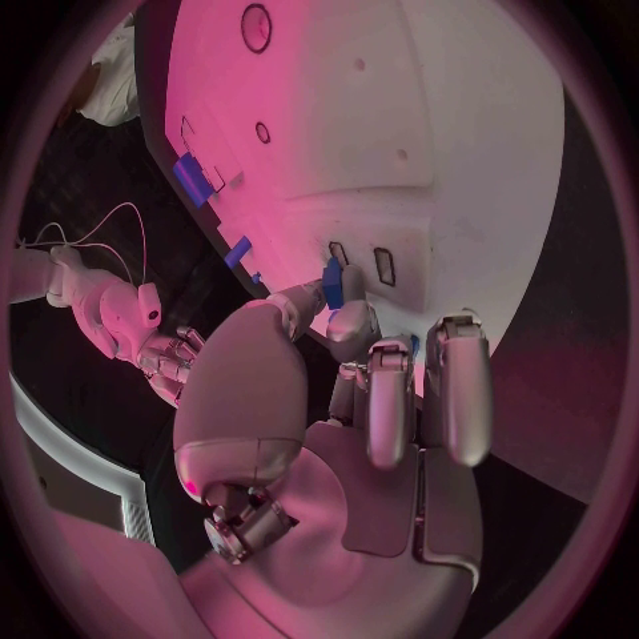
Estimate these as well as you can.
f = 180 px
sensor-to-spot at (x=288, y=157) distance (centimeters) = 9.1
far object the spot at (x=266, y=165) vs the spot at (x=250, y=209) = spot at (x=250, y=209)
3D distance between the spot at (x=266, y=165) and the spot at (x=288, y=157) (centimeters) = 2.9
depth reading for the spot at (x=300, y=136) (centimeters) = 7.5
dist the spot at (x=250, y=209) to the spot at (x=245, y=141) (centimeters) = 7.5
distance the spot at (x=196, y=192) to the spot at (x=300, y=136) (centimeters) = 18.0
